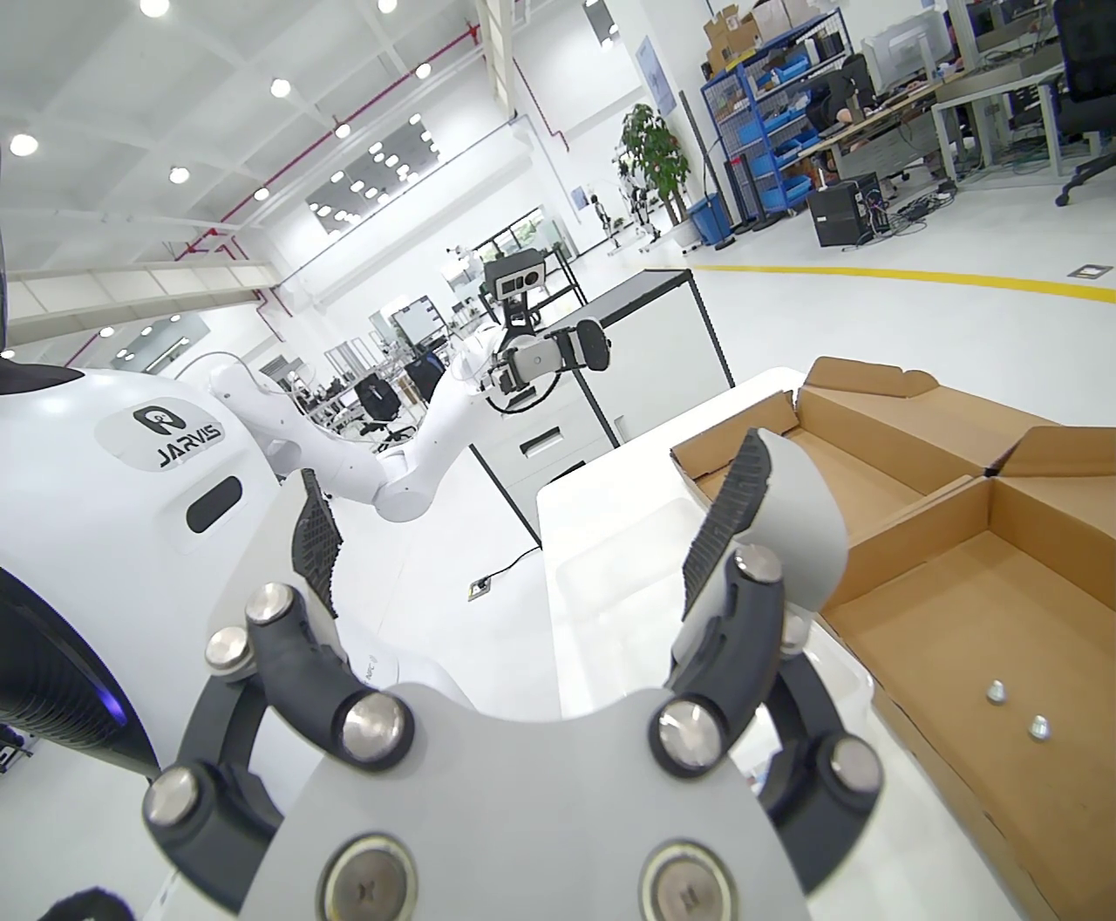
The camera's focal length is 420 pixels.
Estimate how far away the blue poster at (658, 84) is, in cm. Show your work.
Actual span: about 66.6 cm
Endpoints: (641, 43), (670, 112)
Span in pixels = sqrt((670 - 641)^2 + (112 - 43)^2) = 75 px
Distance from the camera = focal length * actual span / span in pixels = 420 * 66.6 / 75 = 373.0 cm
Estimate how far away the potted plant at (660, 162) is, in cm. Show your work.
Actual span: about 44.4 cm
Endpoints: (644, 173), (681, 150)
Span in pixels = sqrt((681 - 644)^2 + (173 - 150)^2) = 44 px
Distance from the camera = focal length * actual span / span in pixels = 420 * 44.4 / 44 = 423.8 cm
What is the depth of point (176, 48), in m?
3.127
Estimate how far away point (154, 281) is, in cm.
517.6
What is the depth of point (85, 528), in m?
0.258
